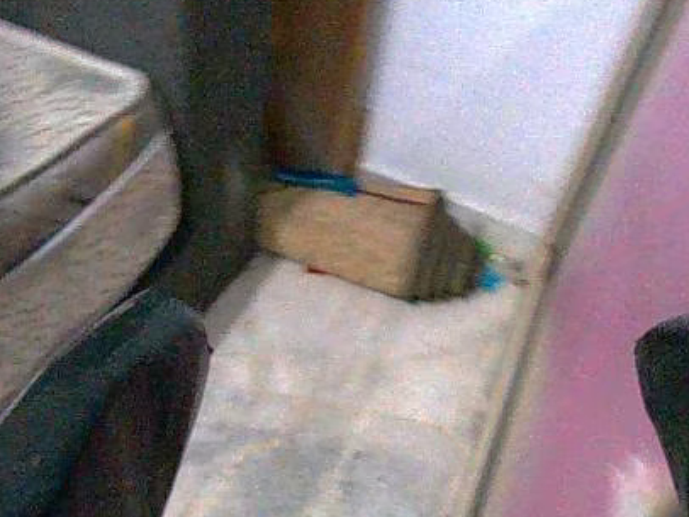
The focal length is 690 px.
### Can you measure point (345, 243) to point (274, 327)? In metres, please. Return JSON.
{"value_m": 0.177}

### Depth reading at point (274, 327)? In metres, please. Return JSON.
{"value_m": 1.075}

### Under 0.1 m from the camera, point (100, 443)? Return JSON.
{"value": true}

